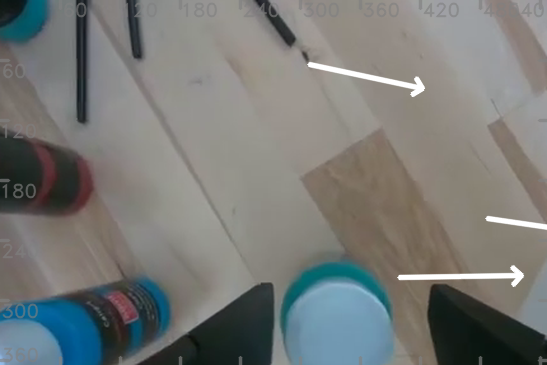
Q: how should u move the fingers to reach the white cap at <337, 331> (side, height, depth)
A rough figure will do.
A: Left by 1 cm, down by 0 cm, back by 1 cm.
